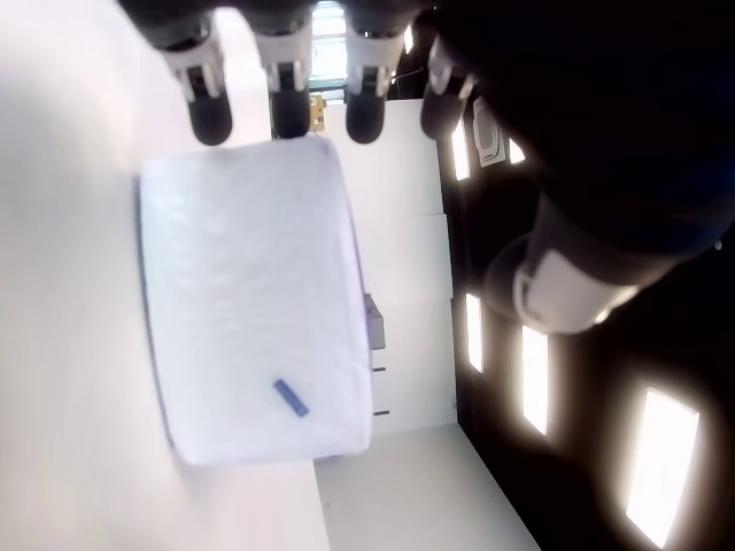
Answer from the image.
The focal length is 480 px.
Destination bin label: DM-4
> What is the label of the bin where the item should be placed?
DM-4
> Give the depth of pixel (296, 200) relative to the camera.
14.7 cm
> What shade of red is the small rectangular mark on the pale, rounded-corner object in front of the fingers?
The mark is blue, not red.
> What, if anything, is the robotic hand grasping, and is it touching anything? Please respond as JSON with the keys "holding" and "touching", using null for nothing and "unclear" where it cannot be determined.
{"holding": null, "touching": "unclear"}
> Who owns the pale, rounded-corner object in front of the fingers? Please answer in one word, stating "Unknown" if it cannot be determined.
Unknown
